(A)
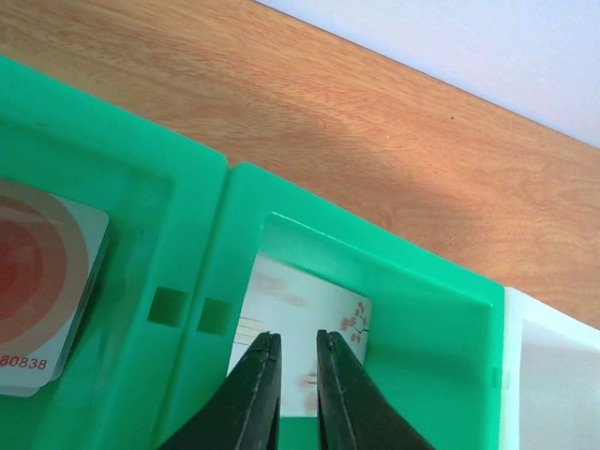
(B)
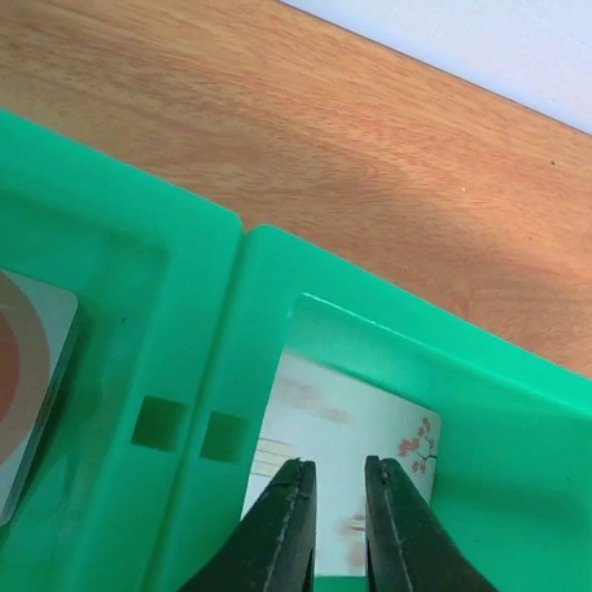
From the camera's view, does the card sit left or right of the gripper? left
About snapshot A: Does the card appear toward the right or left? left
